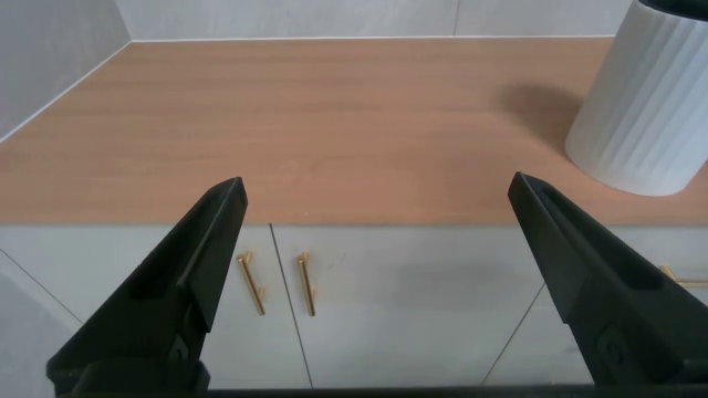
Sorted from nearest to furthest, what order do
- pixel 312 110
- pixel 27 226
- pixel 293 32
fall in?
pixel 27 226 < pixel 312 110 < pixel 293 32

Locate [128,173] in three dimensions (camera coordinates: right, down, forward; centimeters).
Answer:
(-29.0, -4.1, 46.8)

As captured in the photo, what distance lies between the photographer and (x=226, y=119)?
56.9cm

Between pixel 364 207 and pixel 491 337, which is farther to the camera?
pixel 491 337

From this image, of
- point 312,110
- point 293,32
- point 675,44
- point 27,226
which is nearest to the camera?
point 675,44

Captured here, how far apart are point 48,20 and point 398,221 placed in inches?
28.74

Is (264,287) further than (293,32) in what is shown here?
No

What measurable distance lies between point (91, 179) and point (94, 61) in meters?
0.440

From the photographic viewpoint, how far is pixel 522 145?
514 mm

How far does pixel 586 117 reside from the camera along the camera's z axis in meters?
0.450

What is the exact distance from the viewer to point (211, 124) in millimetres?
560

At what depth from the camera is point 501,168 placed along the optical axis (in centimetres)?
47.4

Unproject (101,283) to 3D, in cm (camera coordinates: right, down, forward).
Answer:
(-36.3, 11.5, 51.9)

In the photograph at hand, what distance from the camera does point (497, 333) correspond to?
2.158 feet

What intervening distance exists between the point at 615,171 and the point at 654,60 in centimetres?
13.0

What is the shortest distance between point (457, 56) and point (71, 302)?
0.852m

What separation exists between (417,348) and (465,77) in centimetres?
53.8

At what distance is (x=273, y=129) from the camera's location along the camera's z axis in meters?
0.545

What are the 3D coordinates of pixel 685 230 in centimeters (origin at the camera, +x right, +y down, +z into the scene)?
(42.7, 3.3, 45.0)

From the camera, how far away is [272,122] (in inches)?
22.14

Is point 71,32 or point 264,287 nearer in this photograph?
point 264,287

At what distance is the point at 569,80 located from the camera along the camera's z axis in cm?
68.1

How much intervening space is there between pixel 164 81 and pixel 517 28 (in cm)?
78.9
